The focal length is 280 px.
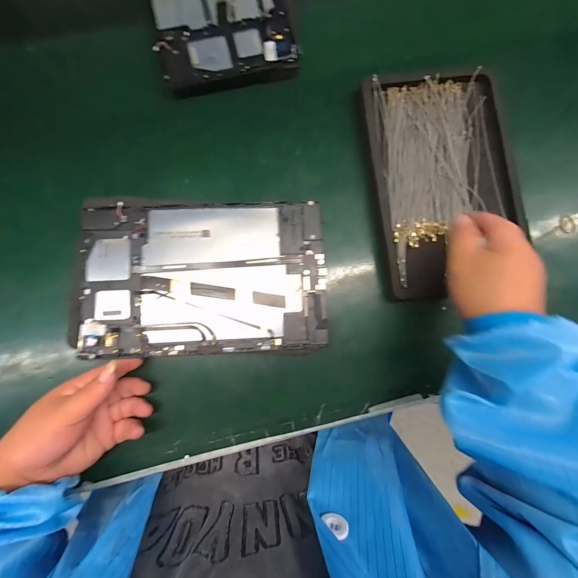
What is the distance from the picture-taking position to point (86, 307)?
0.917 ft

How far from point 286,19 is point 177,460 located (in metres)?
0.493

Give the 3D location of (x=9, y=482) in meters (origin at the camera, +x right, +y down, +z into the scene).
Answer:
(-0.218, 0.151, 0.222)

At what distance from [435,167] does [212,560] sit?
1.343ft

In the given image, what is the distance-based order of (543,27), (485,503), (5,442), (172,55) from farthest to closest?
(543,27) > (172,55) > (5,442) > (485,503)

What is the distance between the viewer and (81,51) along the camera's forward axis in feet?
1.194

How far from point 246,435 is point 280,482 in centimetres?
5.4

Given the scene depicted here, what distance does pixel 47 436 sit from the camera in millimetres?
233

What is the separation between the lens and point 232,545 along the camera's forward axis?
0.722 ft

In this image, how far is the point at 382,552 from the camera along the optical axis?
18.2 centimetres

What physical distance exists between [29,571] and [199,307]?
0.791 feet

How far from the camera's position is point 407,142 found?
1.036 ft

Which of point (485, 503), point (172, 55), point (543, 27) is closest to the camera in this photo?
point (485, 503)

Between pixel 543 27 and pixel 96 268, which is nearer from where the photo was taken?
pixel 96 268

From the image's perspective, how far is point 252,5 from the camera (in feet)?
1.055

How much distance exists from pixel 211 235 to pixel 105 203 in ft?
0.369

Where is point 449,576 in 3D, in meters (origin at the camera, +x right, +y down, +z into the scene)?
(0.098, 0.175, 0.173)

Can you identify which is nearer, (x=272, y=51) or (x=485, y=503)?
(x=485, y=503)

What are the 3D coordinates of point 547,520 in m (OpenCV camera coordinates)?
(0.156, 0.140, 0.173)

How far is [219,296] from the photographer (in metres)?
0.286

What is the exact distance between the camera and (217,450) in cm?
29.6

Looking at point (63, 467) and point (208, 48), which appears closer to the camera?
point (63, 467)

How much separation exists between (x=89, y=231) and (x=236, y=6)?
0.301 meters
